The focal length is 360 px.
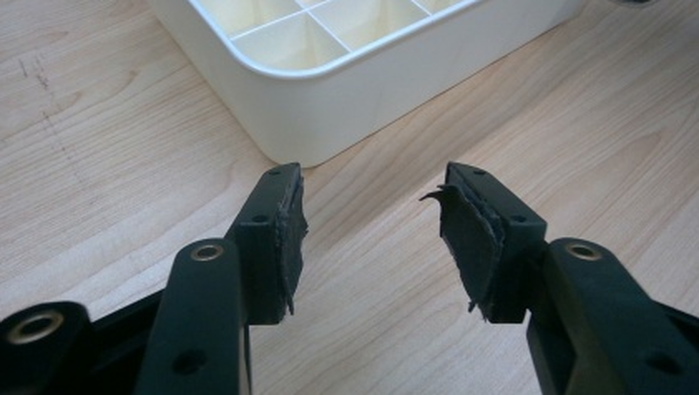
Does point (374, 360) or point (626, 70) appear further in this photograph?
point (626, 70)

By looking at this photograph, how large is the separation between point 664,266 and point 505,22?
0.161 meters

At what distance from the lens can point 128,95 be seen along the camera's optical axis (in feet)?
0.713

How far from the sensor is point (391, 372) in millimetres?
157

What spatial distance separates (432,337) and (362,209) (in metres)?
0.072

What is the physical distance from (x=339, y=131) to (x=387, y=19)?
9.4 cm

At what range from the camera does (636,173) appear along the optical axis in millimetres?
222

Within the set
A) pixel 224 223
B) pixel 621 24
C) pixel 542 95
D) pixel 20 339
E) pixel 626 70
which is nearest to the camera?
pixel 20 339

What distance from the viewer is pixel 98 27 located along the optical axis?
0.243 meters

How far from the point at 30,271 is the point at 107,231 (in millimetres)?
35

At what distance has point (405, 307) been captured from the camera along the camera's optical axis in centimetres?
17.1

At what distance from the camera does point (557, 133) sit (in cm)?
23.2

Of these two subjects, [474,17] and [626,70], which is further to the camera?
[626,70]

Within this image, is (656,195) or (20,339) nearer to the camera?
(20,339)

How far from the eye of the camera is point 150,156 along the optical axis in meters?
0.199

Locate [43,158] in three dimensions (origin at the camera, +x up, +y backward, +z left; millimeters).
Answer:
(21, -193, 165)

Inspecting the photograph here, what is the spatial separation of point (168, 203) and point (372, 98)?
0.386 ft

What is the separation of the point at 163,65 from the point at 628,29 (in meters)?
0.358

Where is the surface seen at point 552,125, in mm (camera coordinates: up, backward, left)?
(47, -235, -133)

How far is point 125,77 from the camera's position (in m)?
0.224

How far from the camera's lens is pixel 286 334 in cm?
16.1

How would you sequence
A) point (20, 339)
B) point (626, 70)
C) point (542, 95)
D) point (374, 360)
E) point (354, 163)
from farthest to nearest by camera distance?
point (626, 70)
point (542, 95)
point (354, 163)
point (374, 360)
point (20, 339)

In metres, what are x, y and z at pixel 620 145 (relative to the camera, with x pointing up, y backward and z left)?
(0.034, -0.232, -0.175)
